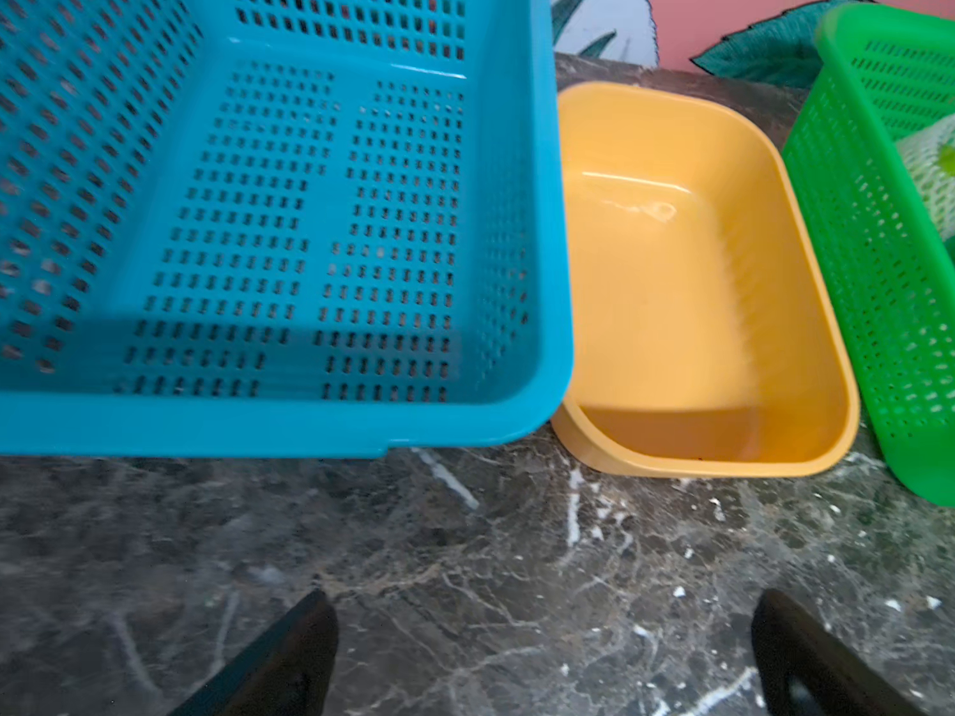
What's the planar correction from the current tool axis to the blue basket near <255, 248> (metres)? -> Left 0.17 metres, up 0.03 metres.
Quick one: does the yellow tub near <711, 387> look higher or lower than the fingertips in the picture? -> Higher.
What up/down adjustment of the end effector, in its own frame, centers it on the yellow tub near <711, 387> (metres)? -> Down 0.05 metres.
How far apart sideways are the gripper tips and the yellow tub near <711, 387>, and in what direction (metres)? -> Right 0.11 metres.
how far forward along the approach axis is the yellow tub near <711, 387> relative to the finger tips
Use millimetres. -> Around 182 millimetres.
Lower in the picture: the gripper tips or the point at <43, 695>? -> The point at <43, 695>.
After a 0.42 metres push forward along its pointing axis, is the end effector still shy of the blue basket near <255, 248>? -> No.
